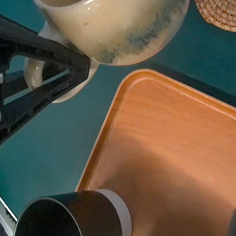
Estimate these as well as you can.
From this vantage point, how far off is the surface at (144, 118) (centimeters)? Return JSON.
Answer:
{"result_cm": 32.3}
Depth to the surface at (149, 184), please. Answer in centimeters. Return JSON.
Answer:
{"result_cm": 31.8}
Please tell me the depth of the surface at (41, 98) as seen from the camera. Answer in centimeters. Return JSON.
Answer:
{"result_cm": 15.9}
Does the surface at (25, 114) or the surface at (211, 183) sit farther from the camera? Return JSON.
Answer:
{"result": "surface at (211, 183)"}
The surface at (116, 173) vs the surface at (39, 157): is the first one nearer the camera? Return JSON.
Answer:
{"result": true}
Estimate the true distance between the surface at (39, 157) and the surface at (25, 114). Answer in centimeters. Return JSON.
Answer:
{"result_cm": 26.1}
